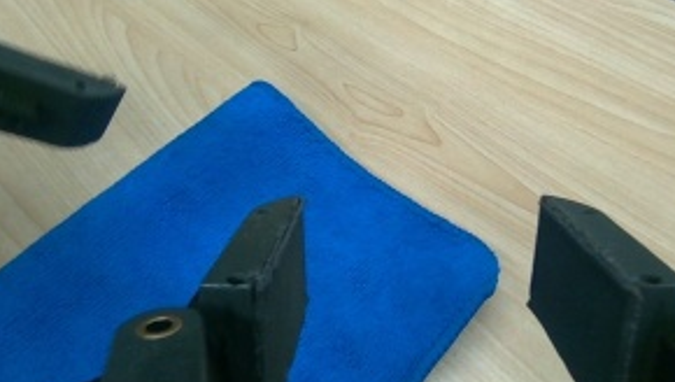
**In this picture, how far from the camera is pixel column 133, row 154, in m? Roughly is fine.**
0.25 m

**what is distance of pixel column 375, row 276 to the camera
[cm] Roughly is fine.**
20 cm

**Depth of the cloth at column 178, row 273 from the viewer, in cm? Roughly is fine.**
21 cm

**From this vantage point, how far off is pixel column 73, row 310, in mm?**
194 mm

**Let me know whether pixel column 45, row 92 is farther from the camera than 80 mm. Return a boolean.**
true

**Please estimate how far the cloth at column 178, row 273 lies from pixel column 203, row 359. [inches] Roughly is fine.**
6 in

